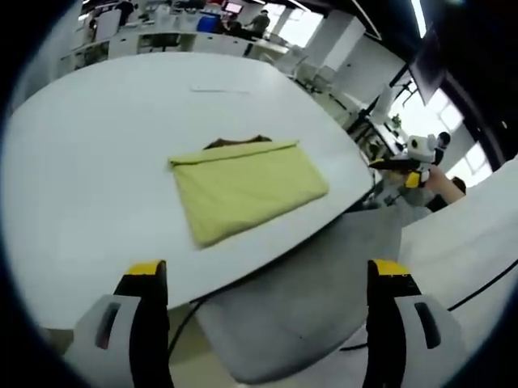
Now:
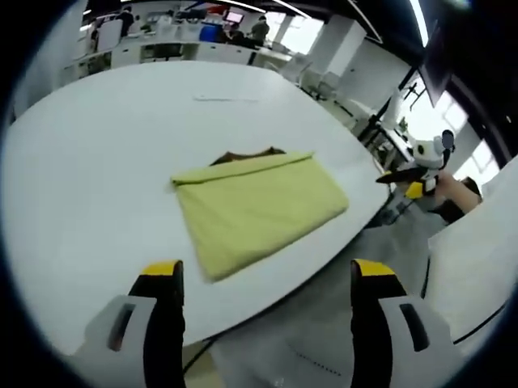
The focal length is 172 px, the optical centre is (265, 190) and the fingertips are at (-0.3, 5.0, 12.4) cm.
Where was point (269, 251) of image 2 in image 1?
[253, 223]
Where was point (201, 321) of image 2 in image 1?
[188, 284]
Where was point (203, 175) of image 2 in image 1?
[197, 157]
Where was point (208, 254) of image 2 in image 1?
[199, 225]
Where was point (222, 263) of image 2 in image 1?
[212, 232]
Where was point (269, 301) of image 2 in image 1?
[252, 267]
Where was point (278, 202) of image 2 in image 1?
[262, 182]
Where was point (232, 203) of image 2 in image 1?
[222, 182]
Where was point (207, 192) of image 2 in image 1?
[200, 173]
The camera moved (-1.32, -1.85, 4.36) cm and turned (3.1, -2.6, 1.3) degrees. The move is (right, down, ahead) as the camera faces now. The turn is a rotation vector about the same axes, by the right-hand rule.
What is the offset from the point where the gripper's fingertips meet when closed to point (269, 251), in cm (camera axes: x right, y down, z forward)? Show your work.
In image 1: (253, 223)
Lens distortion: too large to triangulate
Depth ≈ 25.8 cm
Right of the camera ≈ 0.5 cm
Down from the camera ≈ 9.6 cm
Offset = (right, down, depth) − fingertips = (0.5, 9.6, 25.8) − (-0.3, 5.0, 12.4) = (0.8, 4.6, 13.4) cm
Would the fingertips close on that exact spot? no
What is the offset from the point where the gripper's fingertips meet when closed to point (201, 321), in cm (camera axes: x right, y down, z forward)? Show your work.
In image 1: (188, 284)
Lens distortion: too large to triangulate
Depth ≈ 16.6 cm
Right of the camera ≈ -8.4 cm
Down from the camera ≈ 17.2 cm
Offset = (right, down, depth) − fingertips = (-8.4, 17.2, 16.6) − (-0.3, 5.0, 12.4) = (-8.1, 12.2, 4.2) cm
Would the fingertips close on that exact spot? no
